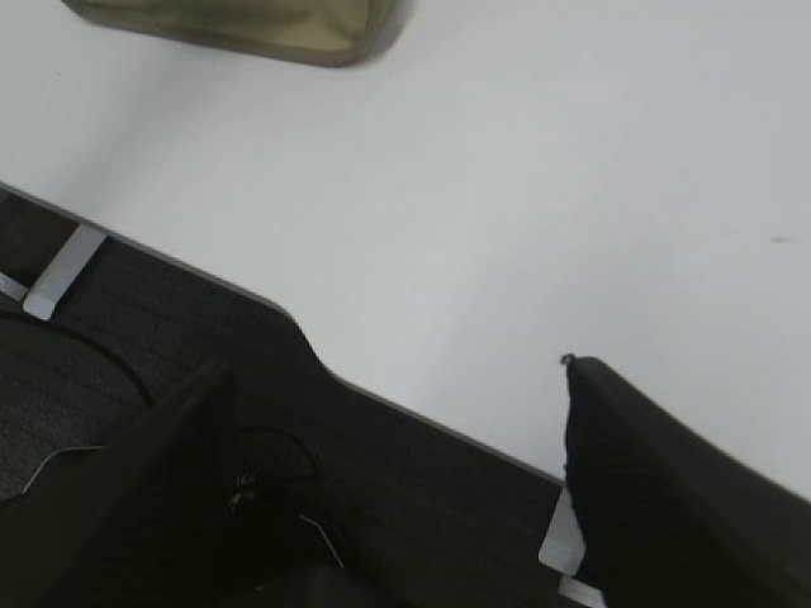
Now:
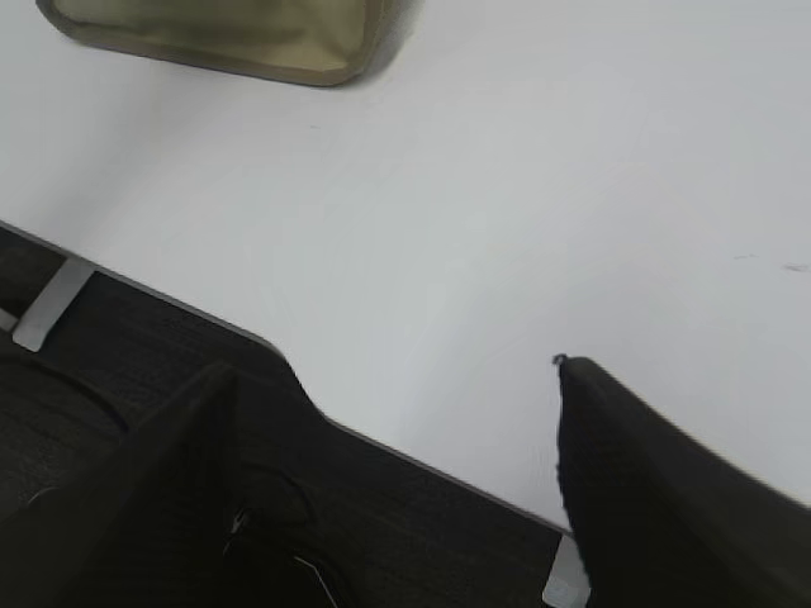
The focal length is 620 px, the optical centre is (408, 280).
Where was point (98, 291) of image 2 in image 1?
[106, 261]
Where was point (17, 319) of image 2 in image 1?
[26, 289]
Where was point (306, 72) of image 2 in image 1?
[311, 52]
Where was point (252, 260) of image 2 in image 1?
[263, 234]
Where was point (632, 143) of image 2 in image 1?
[624, 123]
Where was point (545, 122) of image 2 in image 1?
[541, 101]
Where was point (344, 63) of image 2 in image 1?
[348, 43]
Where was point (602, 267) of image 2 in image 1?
[592, 242]
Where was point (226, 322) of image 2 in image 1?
[239, 292]
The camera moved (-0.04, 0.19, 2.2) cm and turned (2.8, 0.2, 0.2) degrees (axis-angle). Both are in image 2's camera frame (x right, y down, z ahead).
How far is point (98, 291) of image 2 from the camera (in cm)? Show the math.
Match in image 1: (106, 261)
Lens distortion: small
With the camera's turn undone = (106, 261) rotated by (-2.8, -0.2, -0.2) degrees = (103, 292)
Shift in x = 103 - 98 = 5 px, too small to triangulate
Estimated depth ≈ 116.8 cm
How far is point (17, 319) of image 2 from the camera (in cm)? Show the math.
Match in image 1: (26, 289)
Lens distortion: small
With the camera's turn undone = (26, 289) rotated by (-2.8, -0.2, -0.2) degrees = (22, 321)
Shift in x = 22 - 17 = 5 px, too small to triangulate
Estimated depth ≈ 118.2 cm
